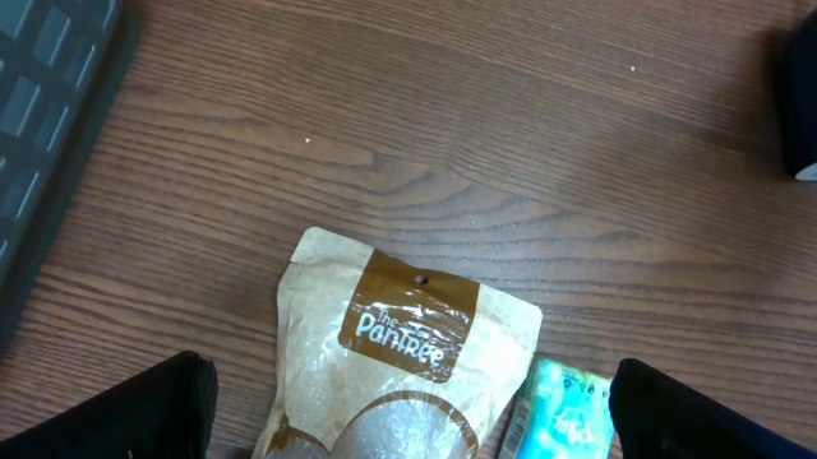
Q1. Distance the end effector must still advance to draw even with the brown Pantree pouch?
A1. ~4.3 in

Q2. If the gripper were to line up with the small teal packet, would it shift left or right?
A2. right

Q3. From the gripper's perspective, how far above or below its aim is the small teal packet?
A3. down: 5.0 in

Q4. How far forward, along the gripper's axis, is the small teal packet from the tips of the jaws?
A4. ~3.4 in

